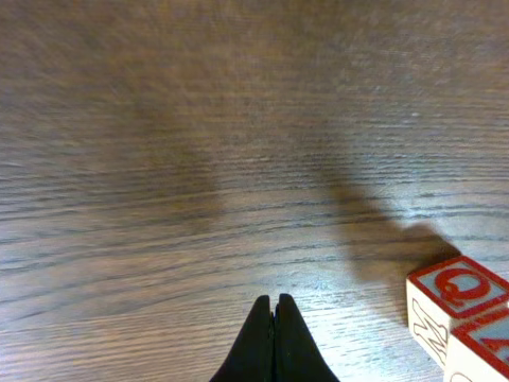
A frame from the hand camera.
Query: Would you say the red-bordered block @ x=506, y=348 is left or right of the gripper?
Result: Right.
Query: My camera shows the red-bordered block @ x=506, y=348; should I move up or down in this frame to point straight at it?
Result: Down.
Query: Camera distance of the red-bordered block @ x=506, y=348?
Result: Around 103 mm.
